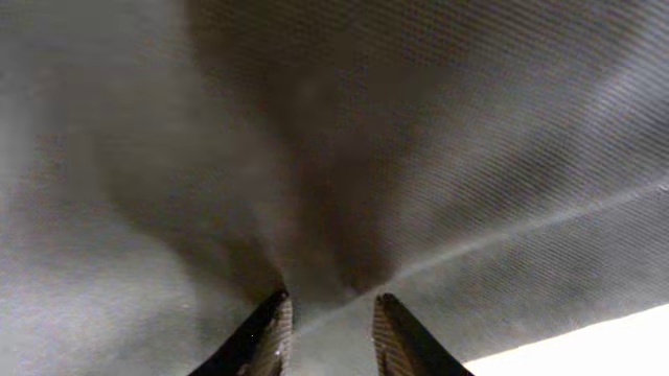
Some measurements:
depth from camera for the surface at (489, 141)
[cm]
7.5 cm
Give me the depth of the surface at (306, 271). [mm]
96 mm
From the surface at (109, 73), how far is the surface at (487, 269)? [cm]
10.5 cm
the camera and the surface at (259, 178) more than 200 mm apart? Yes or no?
No
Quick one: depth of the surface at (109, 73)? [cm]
7.0 cm
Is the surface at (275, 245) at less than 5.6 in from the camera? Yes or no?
Yes
